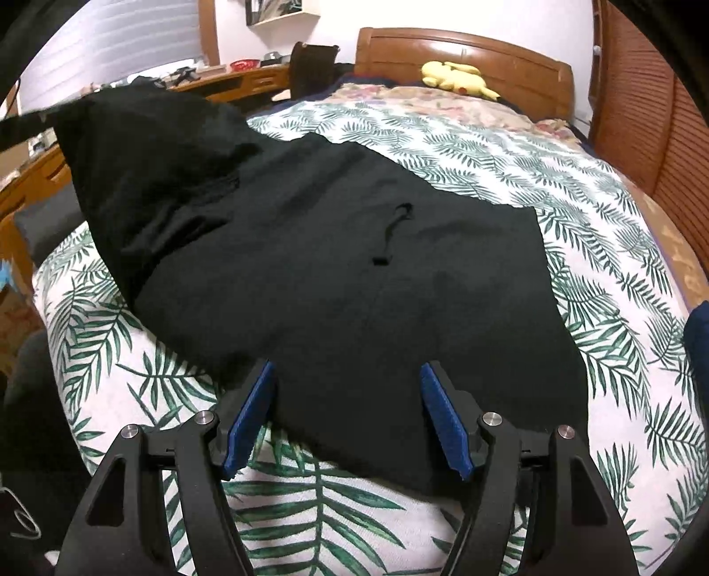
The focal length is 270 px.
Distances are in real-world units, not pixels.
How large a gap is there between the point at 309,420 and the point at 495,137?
0.79 meters

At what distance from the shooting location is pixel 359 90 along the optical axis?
1.23 m

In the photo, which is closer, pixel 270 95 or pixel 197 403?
pixel 197 403

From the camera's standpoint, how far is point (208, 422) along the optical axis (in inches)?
2.71

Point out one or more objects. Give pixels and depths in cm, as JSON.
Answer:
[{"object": "large black fabric garment", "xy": [337, 275], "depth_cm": 15.3}]

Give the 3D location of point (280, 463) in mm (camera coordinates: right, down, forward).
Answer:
(-31, 80, 108)

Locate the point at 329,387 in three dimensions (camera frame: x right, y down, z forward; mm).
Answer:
(-8, 42, 117)

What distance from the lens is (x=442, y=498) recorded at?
0.09m

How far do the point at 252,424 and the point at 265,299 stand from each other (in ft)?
0.25

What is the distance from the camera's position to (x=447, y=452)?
0.07 metres

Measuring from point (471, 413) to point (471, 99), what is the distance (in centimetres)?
159.4

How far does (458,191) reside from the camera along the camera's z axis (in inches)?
13.42

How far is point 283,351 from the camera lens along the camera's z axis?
125 mm

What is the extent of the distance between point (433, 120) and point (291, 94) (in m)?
0.83

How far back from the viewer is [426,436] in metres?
0.10

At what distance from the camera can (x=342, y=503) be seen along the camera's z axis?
0.10m

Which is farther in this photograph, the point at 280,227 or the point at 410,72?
the point at 410,72
